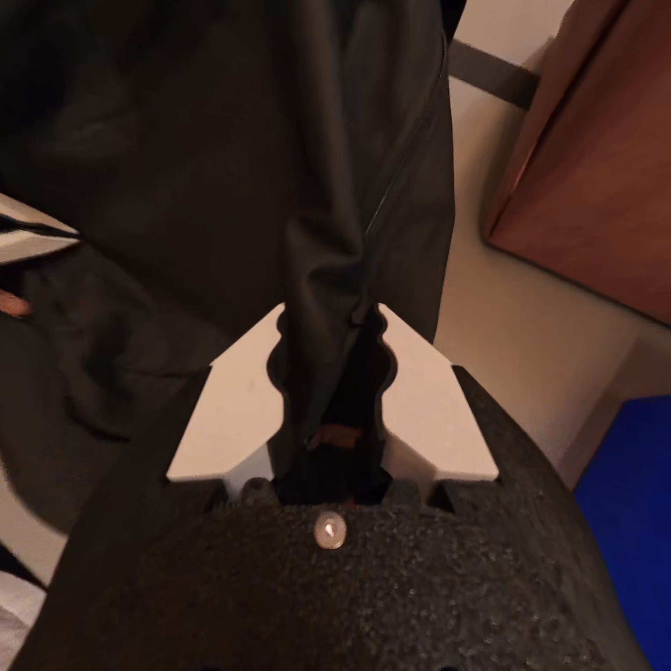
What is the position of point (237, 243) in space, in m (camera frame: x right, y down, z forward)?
(-0.060, -0.056, 0.173)

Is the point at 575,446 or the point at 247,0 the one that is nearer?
the point at 247,0

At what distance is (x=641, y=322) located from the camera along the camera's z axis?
231 millimetres

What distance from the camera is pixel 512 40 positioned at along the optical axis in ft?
0.98

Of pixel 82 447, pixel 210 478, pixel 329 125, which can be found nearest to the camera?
pixel 210 478

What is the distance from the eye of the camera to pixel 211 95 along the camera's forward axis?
0.496 ft

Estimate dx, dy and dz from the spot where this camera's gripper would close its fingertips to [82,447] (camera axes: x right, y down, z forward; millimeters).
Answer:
(-162, 87, 28)

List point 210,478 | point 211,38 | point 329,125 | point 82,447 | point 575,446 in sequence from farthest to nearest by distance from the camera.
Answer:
point 575,446 → point 82,447 → point 211,38 → point 329,125 → point 210,478

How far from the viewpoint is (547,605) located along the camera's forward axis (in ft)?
0.14

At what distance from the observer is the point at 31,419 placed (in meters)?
0.18

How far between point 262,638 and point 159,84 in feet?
0.77

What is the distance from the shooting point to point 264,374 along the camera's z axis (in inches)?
3.50

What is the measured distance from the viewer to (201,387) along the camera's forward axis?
8.5 centimetres

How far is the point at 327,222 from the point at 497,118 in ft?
0.91

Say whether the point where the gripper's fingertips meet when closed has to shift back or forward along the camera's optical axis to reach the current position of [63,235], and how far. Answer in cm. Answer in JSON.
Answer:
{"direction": "forward", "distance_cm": 4.0}

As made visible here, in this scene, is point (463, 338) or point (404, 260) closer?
point (404, 260)

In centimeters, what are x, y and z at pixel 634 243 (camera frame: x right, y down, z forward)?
(18.4, -5.7, 17.3)

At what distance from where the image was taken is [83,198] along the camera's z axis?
19.0 centimetres

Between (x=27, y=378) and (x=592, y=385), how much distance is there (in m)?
0.41

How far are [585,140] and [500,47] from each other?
26.2 cm

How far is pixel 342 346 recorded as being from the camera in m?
0.13

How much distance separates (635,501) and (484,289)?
163mm

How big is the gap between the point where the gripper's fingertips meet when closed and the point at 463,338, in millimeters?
135

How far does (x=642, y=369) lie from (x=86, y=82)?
0.43 m

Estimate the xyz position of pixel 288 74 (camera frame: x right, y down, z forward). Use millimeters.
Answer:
(-21, -119, 129)

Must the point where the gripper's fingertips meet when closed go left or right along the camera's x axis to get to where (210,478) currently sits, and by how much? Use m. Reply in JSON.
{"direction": "left", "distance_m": 0.027}

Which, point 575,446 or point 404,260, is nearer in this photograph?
point 404,260
